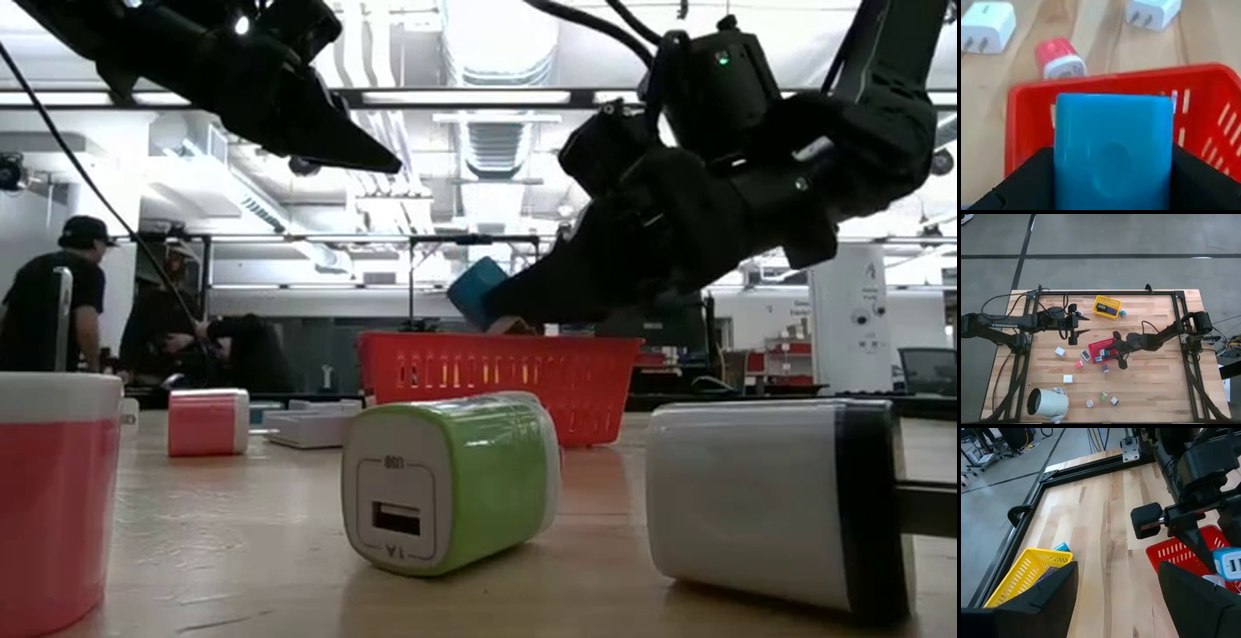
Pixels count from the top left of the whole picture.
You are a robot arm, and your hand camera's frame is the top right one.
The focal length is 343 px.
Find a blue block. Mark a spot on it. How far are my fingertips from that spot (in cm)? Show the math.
Where the fingertips would meet: pixel (1115, 164), depth ≈ 10.9 cm
Blue block: pixel (1113, 167), depth ≈ 8.8 cm
Ahead = object depth − fingertip depth = 8.8 − 10.9 = -2.1 cm
Right of the fingertips ≈ -0.3 cm
Down from the fingertips ≈ -0.3 cm
Total distance = √(ahead² + right² + down²) = √((-2.1)² + (-0.3)² + (-0.3)²) = 2.1 cm
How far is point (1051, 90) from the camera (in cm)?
16.7
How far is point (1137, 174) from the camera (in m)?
0.09
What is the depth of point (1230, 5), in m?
0.35
